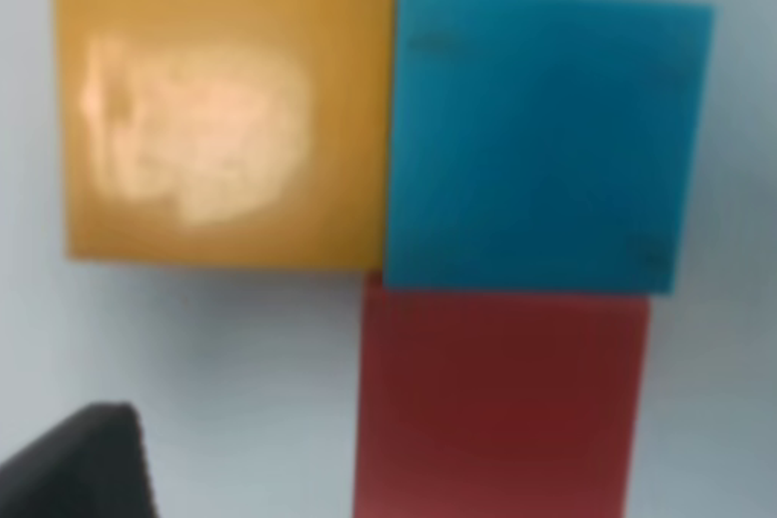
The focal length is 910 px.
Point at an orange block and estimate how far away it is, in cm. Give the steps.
Pixel: (223, 102)
Edge pixels: (58, 96), (388, 110)
Apparent size = √((388 − 58)² + (110 − 96)²) = 330 px
Physical size ≈ 4.2 cm
Depth = focal length × physical size ÷ apparent size = 910 × 4.2 ÷ 330 = 11.6 cm
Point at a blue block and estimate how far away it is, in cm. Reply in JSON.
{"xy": [541, 140], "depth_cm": 12.2}
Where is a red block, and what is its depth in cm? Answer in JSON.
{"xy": [495, 415], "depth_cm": 13.5}
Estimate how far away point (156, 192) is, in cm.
12.3
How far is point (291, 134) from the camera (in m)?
0.123
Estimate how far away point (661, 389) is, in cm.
17.4
